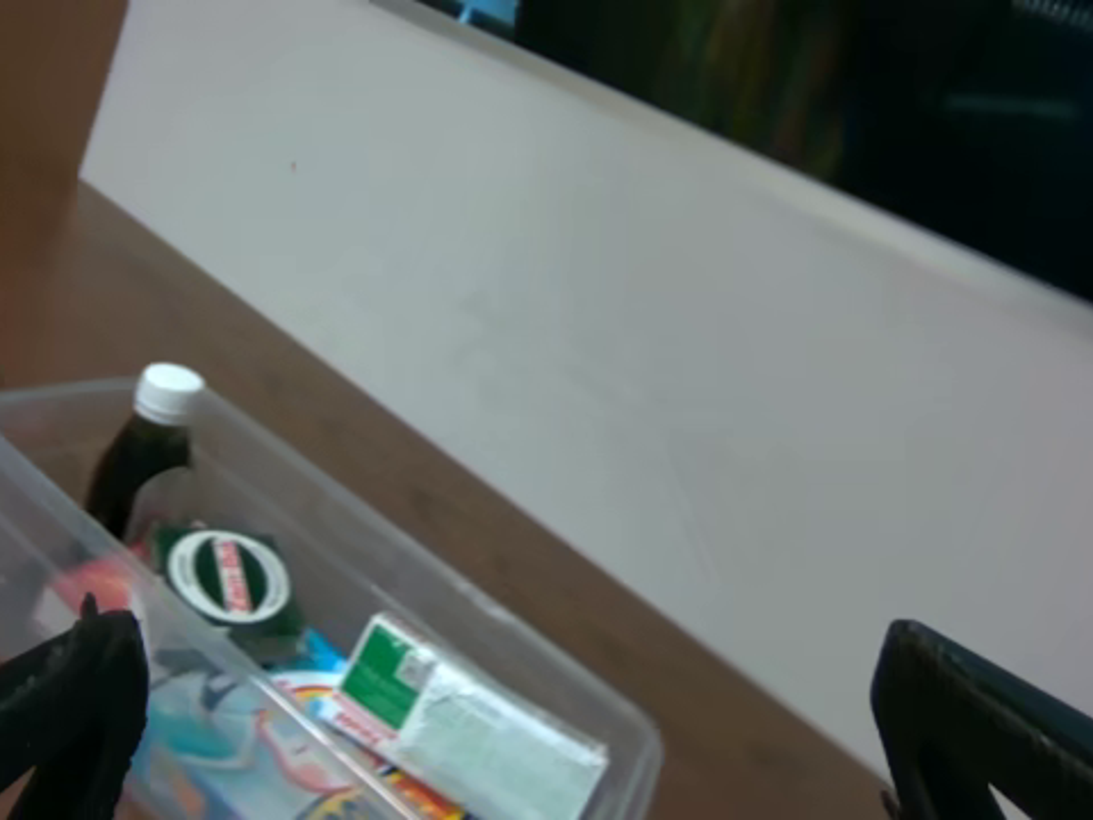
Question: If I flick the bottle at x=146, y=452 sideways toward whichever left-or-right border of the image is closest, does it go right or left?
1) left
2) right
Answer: 1)

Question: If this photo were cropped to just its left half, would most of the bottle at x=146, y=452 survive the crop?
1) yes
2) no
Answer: 1)

